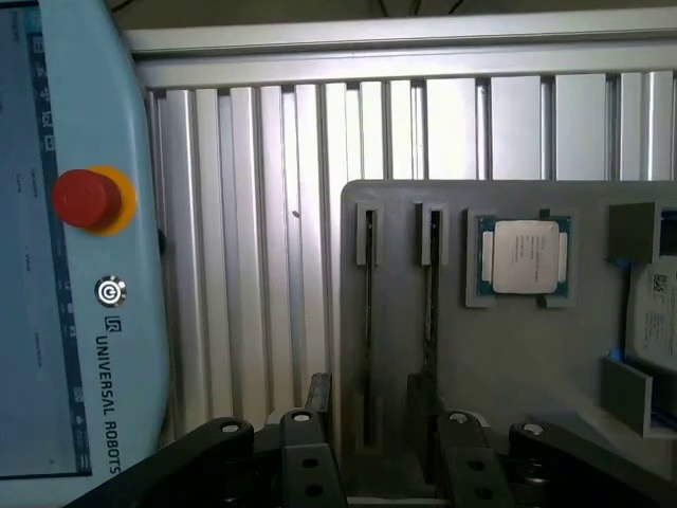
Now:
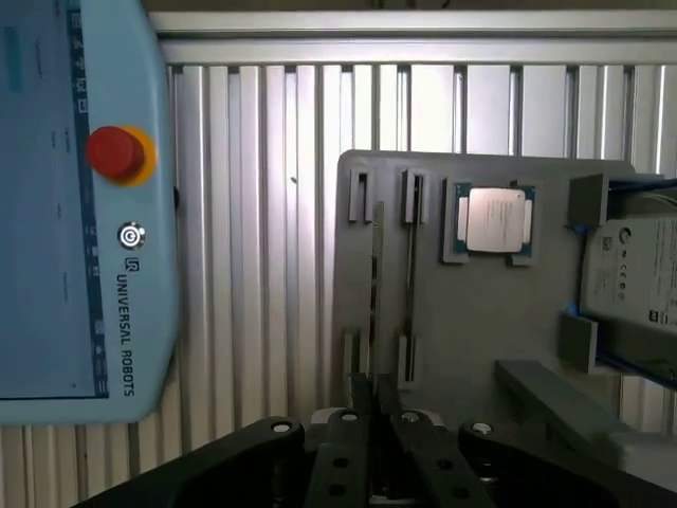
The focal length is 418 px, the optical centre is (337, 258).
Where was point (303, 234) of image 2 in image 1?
[308, 274]
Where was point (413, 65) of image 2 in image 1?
[428, 79]
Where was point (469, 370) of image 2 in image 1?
[499, 425]
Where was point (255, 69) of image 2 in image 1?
[248, 90]
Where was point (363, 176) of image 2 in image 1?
[370, 212]
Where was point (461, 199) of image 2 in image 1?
[485, 234]
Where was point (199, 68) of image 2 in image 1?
[184, 92]
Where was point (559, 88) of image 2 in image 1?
[597, 99]
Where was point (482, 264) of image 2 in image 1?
[511, 306]
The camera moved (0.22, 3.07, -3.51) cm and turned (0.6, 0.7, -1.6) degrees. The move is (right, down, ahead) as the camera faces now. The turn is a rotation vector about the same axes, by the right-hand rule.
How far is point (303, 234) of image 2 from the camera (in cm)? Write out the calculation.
In image 1: (308, 274)
Lens distortion: small
Corrected for the turn = (308, 274) rotated by (-0.6, -0.7, 1.6) degrees = (302, 278)
Disparity in y = 278 - 234 = 44 px
Pixels from centre = 278 - 258 = 20 px
Depth = (focal length × move down - pixels from centre × move ahead) / disparity = (418 × 3.07 - 20 × (-3.51)) / 44 = (1283.26 - (-70.2)) / 44 = 1353.46 / 44 = 30.8 cm
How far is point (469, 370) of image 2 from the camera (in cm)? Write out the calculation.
In image 1: (499, 425)
Lens distortion: small
Corrected for the turn = (499, 425) rotated by (-0.6, -0.7, 1.6) degrees = (489, 434)
Disparity in y = 434 - 370 = 64 px
Pixels from centre = 434 - 258 = 176 px
Depth = (focal length × move down - pixels from centre × move ahead) / disparity = (418 × 3.07 - 176 × (-3.51)) / 64 = (1283.26 - (-617.76)) / 64 = 1901.02 / 64 = 29.7 cm
